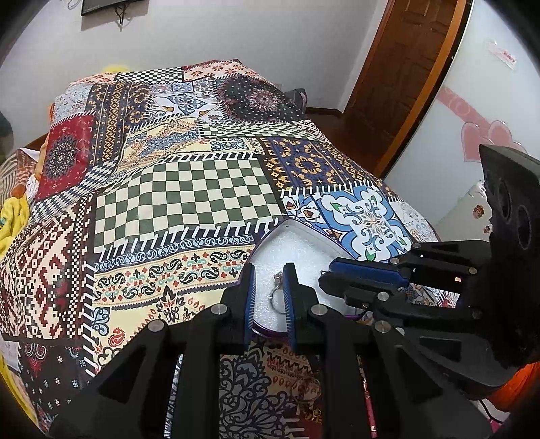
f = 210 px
<question>Where along the depth axis is pixel (x=183, y=102), counting from the camera?
A: 46 centimetres
B: 25 centimetres
C: 14 centimetres
D: 83 centimetres</question>
<answer>A</answer>
<question>How far into the scene is pixel (x=202, y=315), counting from the camera?
A: 15 centimetres
B: 7 centimetres</question>
<answer>B</answer>
<question>Guess how far pixel (x=291, y=83) is from the lens.
A: 151 centimetres
B: 90 centimetres
C: 253 centimetres</question>
<answer>A</answer>
<question>Report the depth value at pixel (x=312, y=383).
A: 11 centimetres
B: 18 centimetres</question>
<answer>A</answer>
<question>What's the z-distance of pixel (x=244, y=79) from the camera?
A: 109 centimetres
B: 57 centimetres</question>
<answer>B</answer>
<question>From this vantage point, how far off is pixel (x=322, y=165)?
A: 31 centimetres
B: 8 centimetres
C: 15 centimetres</question>
<answer>A</answer>
